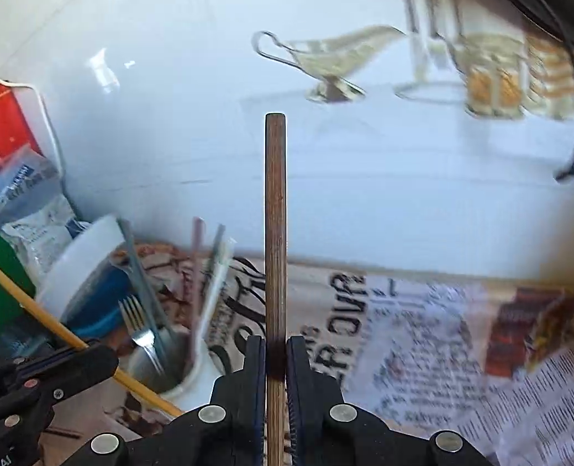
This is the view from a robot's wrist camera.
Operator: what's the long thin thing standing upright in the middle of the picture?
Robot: it's a brown wooden stick that looks like a chopstick.
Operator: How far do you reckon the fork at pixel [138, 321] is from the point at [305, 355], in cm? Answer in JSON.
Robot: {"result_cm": 28.3}
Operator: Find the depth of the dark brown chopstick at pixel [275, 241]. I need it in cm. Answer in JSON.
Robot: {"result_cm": 11.7}
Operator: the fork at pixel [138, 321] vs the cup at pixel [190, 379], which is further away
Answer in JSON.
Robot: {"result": "fork"}
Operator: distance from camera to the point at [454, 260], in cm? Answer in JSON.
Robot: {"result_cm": 35.8}
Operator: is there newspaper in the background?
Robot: yes, there is
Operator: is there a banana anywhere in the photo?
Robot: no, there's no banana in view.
